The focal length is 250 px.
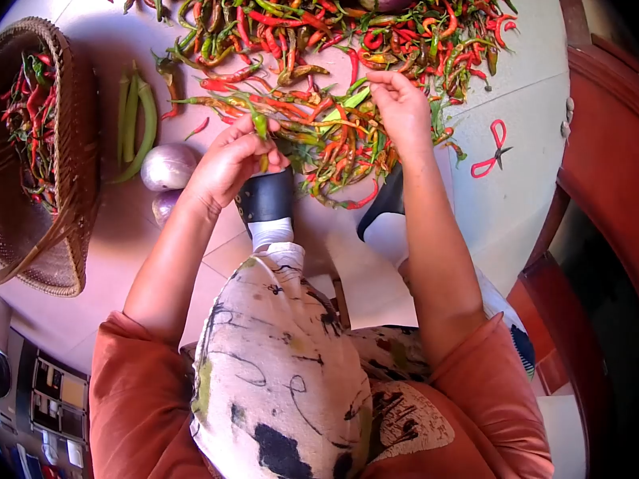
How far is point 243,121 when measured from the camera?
0.26 metres

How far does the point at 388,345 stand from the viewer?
37.6 cm

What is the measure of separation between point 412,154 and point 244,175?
0.21 m

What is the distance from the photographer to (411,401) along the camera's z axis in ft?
0.56

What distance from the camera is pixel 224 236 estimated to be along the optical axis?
0.48 meters

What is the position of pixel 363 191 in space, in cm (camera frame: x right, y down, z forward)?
(9.7, -10.3, 52.3)

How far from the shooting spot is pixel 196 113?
0.30m

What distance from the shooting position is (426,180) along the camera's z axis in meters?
0.26

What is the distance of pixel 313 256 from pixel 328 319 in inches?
20.04

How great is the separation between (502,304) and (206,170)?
0.45m

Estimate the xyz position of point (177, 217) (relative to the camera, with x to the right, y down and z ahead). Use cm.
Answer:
(-15.6, -2.5, 23.7)

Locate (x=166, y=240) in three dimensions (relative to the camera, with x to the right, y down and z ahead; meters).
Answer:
(-0.168, 0.002, 0.234)

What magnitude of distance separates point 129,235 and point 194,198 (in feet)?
1.04

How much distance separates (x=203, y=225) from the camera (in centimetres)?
26.0

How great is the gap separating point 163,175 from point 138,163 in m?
0.07

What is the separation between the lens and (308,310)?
0.622 feet

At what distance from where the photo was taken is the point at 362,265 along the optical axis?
7.221ft
